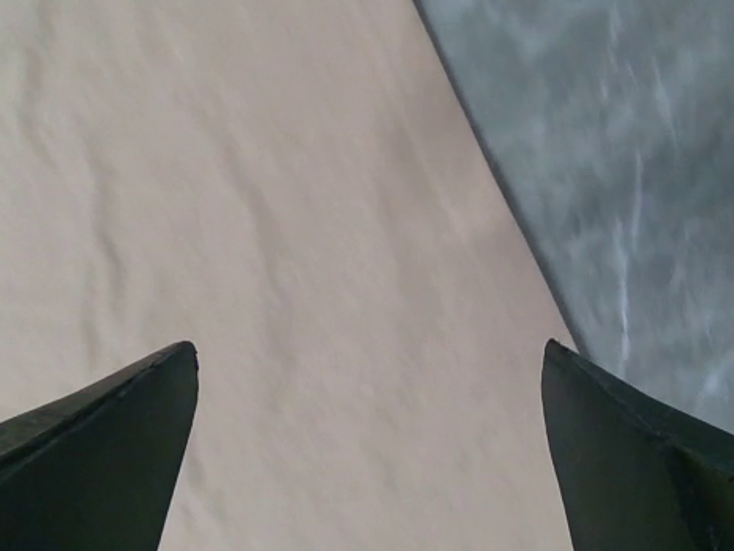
does the camera sit more than 70 millimeters from the surface at 548,371 Yes.
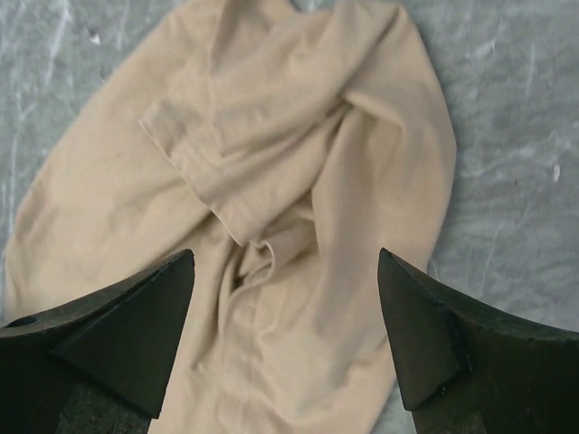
does the camera sit more than 100 millimeters from the surface at 375,202 Yes.
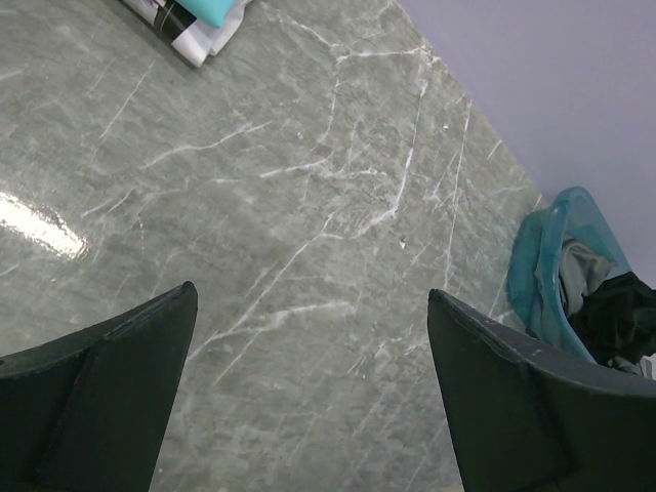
does the camera sit more than 40 millimeters from the surface at 487,381 Yes.
